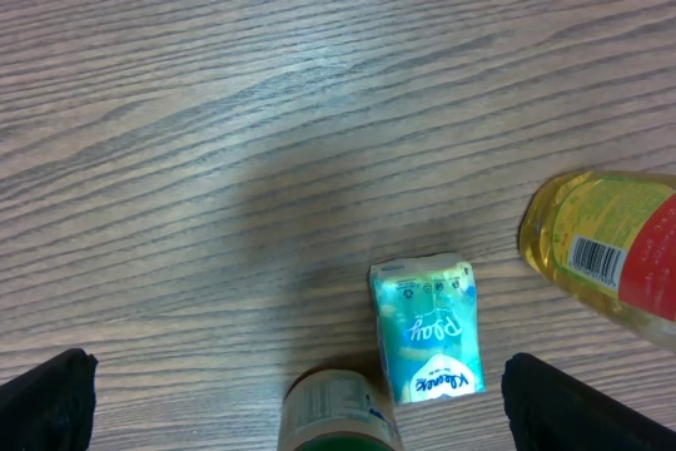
(1) For a viewer looking at a mirror reflection of this photo, which item sits on the right-hand side, the barcode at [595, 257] or the teal packet at [422, 287]? Answer in JSON.
Solution: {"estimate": "the teal packet"}
(2) Mirror this picture across its horizontal midline: is the barcode now right or left of centre? Answer in JSON.
Solution: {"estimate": "right"}
